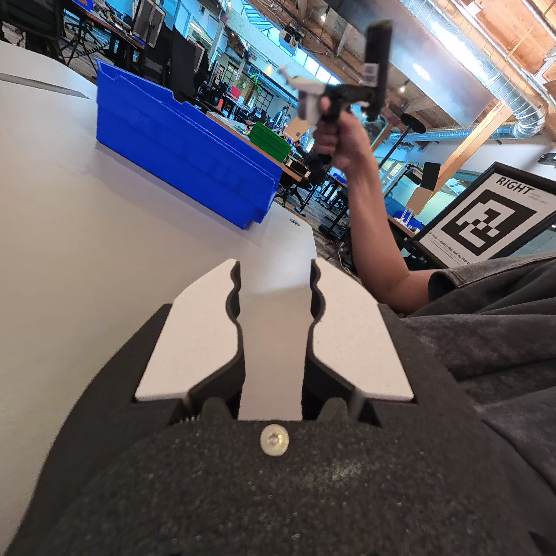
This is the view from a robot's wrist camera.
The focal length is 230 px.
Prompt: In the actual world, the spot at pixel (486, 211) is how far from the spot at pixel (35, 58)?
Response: Estimated: 114.9 cm.

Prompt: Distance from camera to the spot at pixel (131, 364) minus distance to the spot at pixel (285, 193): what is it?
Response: -283.6 cm.

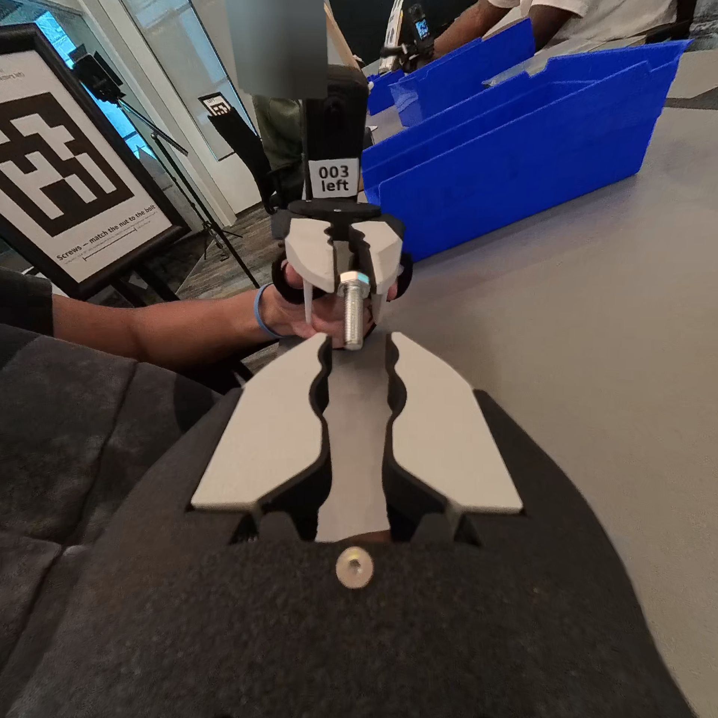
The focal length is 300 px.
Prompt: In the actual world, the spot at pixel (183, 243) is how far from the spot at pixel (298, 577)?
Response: Estimated: 496.6 cm.

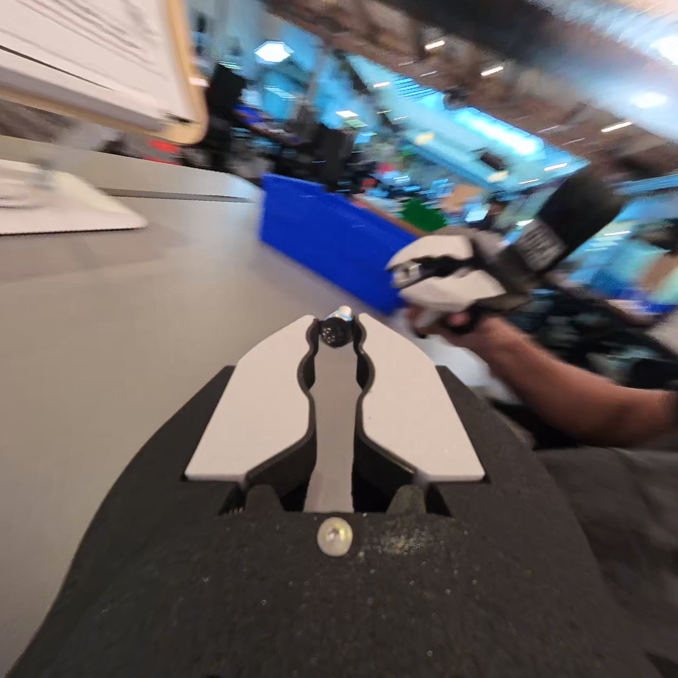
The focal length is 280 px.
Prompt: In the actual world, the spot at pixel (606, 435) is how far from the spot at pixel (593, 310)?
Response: Estimated: 255.5 cm.

